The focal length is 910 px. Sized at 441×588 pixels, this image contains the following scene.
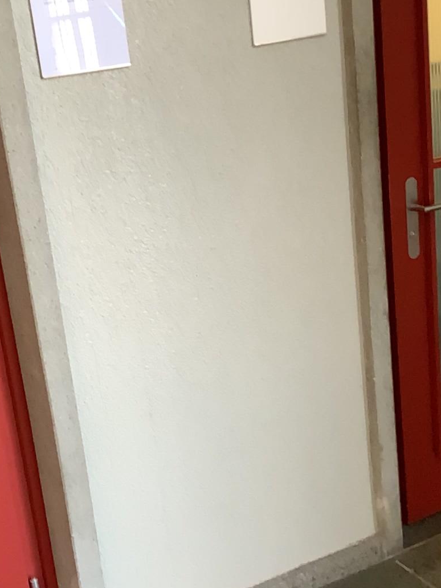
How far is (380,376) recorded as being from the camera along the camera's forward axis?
260cm

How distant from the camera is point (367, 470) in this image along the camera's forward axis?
2.67 meters

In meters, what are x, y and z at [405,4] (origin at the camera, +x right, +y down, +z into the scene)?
(0.50, -0.78, 2.49)

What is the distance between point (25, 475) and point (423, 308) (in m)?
1.25

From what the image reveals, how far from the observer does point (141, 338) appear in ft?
7.24

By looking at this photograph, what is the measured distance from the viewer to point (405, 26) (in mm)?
2502

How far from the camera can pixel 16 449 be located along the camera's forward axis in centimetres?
220

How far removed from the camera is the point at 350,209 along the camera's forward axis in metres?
2.44

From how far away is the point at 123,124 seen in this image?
207 centimetres

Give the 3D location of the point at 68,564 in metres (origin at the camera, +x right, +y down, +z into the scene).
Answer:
(-0.38, 0.67, 2.24)

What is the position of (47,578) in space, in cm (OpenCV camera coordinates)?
(-44, 73, 230)

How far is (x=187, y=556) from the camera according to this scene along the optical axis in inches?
95.1

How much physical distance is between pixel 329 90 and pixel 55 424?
1.08m

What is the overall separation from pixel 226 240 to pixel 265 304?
21 centimetres

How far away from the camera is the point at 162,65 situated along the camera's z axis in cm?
209
